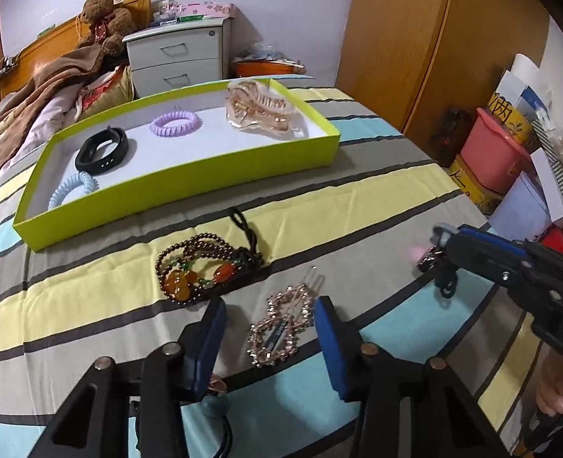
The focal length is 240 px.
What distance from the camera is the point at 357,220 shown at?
17.3cm

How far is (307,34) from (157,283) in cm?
145.0

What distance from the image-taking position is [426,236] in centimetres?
17.4

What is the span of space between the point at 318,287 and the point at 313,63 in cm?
145.5

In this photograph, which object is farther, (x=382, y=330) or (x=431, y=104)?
(x=431, y=104)

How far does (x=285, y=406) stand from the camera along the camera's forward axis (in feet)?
0.313

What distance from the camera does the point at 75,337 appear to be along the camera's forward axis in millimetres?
93

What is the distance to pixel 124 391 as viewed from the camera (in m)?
0.057

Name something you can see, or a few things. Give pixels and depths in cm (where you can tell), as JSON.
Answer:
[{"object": "black hair tie", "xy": [220, 446]}, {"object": "green tray", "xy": [179, 188], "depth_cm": 15.4}, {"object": "purple coil tie", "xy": [175, 122]}, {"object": "bed", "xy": [370, 214], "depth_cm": 17.9}, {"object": "black band", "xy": [102, 155]}, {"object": "sparkly gold hair clip", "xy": [280, 329], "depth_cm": 12.0}]

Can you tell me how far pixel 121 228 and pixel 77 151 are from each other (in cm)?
16.1

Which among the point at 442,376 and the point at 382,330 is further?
the point at 382,330

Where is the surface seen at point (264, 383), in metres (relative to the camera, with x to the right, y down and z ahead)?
(-0.008, 0.077, 0.102)

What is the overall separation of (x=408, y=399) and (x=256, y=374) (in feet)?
0.297

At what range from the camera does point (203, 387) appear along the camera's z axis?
64mm

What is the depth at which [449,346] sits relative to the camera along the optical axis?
119 millimetres

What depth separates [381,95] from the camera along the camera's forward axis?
75.5cm

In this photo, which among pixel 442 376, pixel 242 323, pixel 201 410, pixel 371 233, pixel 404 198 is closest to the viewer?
pixel 442 376

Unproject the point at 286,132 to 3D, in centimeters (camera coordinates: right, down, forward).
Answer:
(0.6, -9.5, 22.5)
